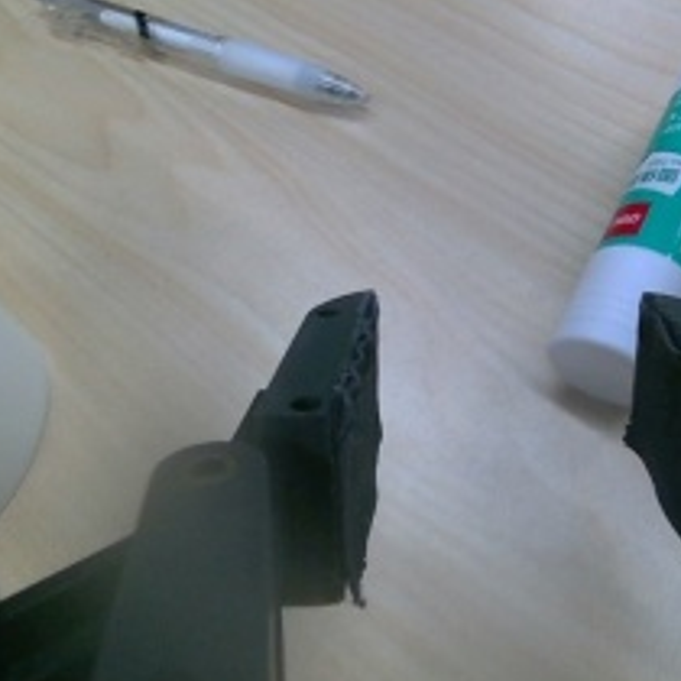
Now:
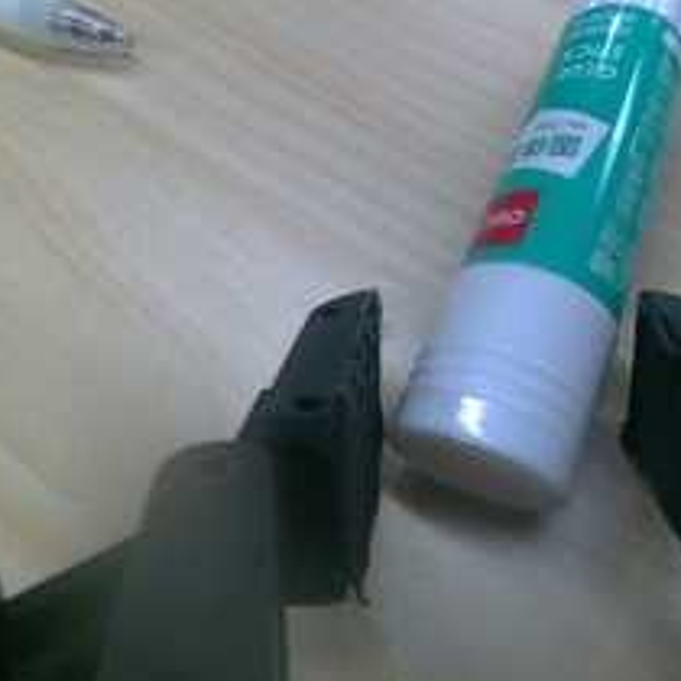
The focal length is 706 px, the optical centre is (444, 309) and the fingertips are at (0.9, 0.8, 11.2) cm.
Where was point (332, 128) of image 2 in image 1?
[504, 160]
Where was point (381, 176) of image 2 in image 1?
[538, 194]
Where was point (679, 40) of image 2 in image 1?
out of view
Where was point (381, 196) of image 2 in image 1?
[538, 207]
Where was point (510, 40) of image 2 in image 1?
[632, 103]
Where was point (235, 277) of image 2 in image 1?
[440, 256]
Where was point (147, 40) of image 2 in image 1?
[377, 97]
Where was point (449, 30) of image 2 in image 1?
[588, 94]
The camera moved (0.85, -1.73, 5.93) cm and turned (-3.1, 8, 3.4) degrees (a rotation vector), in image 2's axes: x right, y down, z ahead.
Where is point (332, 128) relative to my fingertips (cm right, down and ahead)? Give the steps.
In image 1: (504, 160)
Lens distortion: small
With the camera's turn undone = (504, 160) rotated by (3.1, -8, -3.4) degrees = (395, 119)
Shift in x = 395 - 332 = 63 px
Pixels from centre = 395 - 444 = -49 px
Depth = (focal length × move right - pixels from centre × move ahead) / shift = (706 × 0.85 - (-49) × 5.93) / 63 = (600.1 - (-290.57)) / 63 = 890.67 / 63 = 14.1 cm
Right of the camera = (x - centre x) × depth / focal length = (332 - 444) × 14.1 / 706 = -2.2 cm
Down from the camera = (y - centre y) × depth / focal length = (128 - 309) × 14.1 / 706 = -3.6 cm
From the fingertips = (right, down, depth) - fingertips = (-2.2, -3.6, 14.1) - (0.9, 0.8, 11.2) = (-3.1, -4.4, 2.9) cm
Between the fingers? no
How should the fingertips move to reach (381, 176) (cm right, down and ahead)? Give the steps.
In image 1: (538, 194)
Lens distortion: small
With the camera's turn undone = (538, 194) rotated by (3.1, -8, -3.4) degrees = (431, 153)
Shift in x = 431 - 381 = 50 px
Pixels from centre = 431 - 444 = -13 px
Depth = (focal length × move right - pixels from centre × move ahead) / shift = (706 × 0.85 - (-13) × 5.93) / 50 = (600.1 - (-77.09)) / 50 = 677.19 / 50 = 13.5 cm
Right of the camera = (x - centre x) × depth / focal length = (381 - 444) × 13.5 / 706 = -1.2 cm
Down from the camera = (y - centre y) × depth / focal length = (176 - 309) × 13.5 / 706 = -2.5 cm
From the fingertips = (right, down, depth) - fingertips = (-1.2, -2.5, 13.5) - (0.9, 0.8, 11.2) = (-2.1, -3.3, 2.3) cm
Between the fingers? no
